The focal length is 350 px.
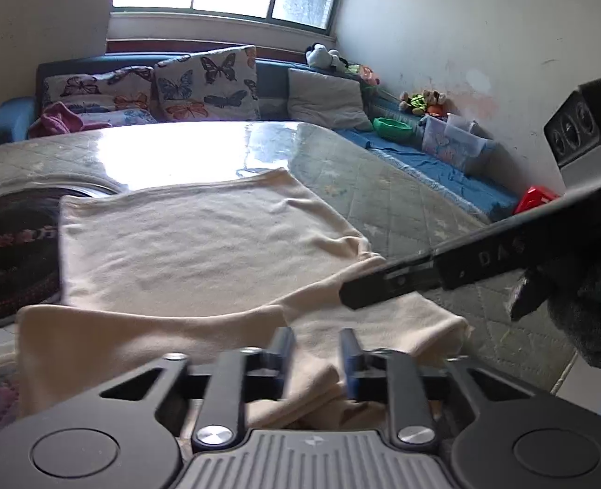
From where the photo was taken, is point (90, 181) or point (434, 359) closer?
point (434, 359)

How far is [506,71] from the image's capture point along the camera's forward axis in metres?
1.716

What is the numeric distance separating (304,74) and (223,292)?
2201 mm

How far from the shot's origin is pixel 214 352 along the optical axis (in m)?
0.196

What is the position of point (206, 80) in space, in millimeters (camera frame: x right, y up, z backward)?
(-535, 920, -1737)

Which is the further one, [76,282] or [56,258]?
[56,258]

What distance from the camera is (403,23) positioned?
7.443 feet

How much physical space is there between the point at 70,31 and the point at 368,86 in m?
2.133

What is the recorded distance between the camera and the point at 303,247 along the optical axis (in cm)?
32.7

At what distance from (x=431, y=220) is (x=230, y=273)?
304mm

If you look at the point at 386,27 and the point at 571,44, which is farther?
the point at 386,27

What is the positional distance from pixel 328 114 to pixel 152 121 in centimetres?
115.0

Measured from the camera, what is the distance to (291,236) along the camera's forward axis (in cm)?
33.8

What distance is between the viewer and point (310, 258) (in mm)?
313

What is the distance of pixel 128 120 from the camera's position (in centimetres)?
143.9

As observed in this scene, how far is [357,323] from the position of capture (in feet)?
0.812

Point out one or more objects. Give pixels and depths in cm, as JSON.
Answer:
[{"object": "cream shirt", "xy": [203, 241], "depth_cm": 30.4}, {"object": "quilted table cover", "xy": [407, 204], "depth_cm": 48.5}]

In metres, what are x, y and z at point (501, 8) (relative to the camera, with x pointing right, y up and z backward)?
(1.300, 1.579, -1.590)
